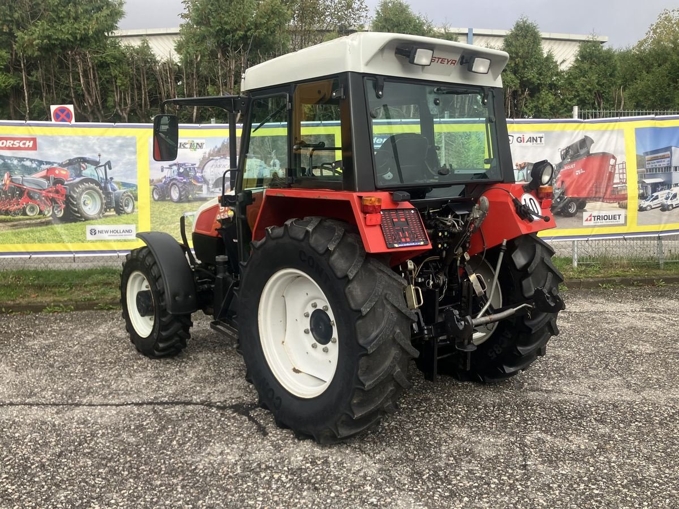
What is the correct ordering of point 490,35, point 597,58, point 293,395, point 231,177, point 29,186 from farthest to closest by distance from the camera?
point 490,35
point 597,58
point 29,186
point 231,177
point 293,395

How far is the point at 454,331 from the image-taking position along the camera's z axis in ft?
11.2

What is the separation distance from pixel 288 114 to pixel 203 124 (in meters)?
4.23

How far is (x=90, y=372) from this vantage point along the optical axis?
184 inches

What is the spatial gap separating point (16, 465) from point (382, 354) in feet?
7.22

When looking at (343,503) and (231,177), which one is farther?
(231,177)

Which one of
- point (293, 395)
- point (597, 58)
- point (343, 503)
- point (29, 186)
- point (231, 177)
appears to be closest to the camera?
point (343, 503)

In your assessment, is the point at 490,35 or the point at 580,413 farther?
the point at 490,35

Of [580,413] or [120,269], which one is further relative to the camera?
[120,269]

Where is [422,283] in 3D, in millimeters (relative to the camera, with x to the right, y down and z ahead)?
(532, 187, 3623)

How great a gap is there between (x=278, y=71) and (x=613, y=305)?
5143mm

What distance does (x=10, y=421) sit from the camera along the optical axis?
3.79 m

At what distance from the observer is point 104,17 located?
19.3 m

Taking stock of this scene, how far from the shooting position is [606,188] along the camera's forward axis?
802 cm

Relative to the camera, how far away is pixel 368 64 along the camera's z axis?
3.21 m

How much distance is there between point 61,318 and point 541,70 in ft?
71.1

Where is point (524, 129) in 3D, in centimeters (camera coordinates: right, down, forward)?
(260, -176, 795)

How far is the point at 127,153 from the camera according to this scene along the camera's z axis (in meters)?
7.50

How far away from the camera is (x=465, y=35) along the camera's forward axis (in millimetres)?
35062

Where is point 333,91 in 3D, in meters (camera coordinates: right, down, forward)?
(-0.03, -0.96, 3.32)

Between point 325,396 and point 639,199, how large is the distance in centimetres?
661

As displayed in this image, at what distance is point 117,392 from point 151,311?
34.9 inches

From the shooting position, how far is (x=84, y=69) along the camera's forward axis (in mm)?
19125
